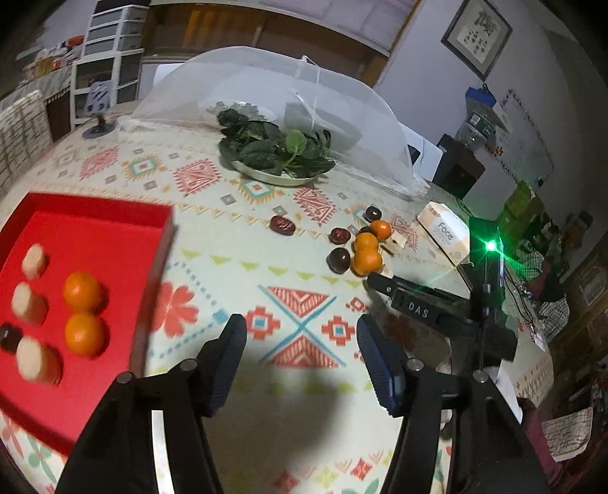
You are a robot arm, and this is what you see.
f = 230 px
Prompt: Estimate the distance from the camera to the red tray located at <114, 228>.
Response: ~189 mm

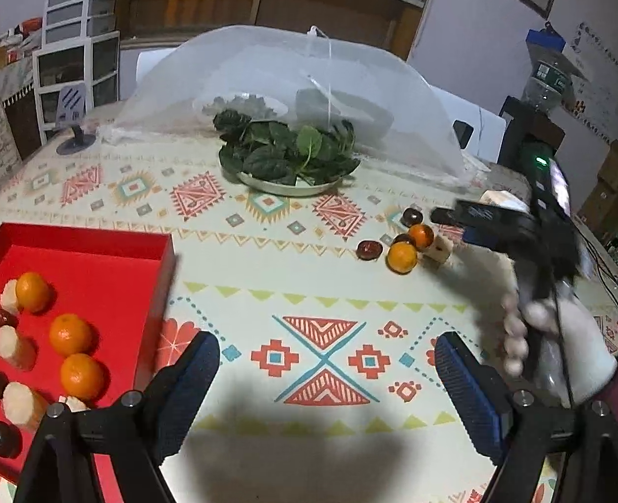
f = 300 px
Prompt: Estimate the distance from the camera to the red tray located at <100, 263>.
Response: ~244 mm

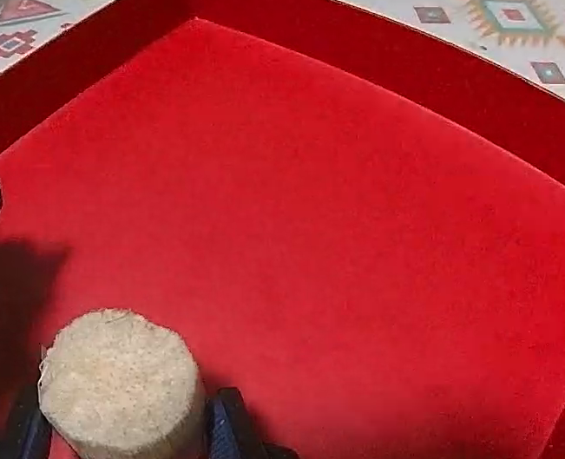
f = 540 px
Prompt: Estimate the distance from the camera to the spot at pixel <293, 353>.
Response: ~149 mm

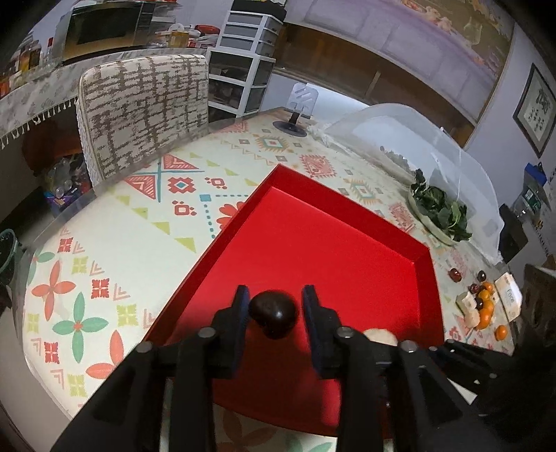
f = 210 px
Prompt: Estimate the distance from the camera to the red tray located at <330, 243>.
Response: ~226 mm

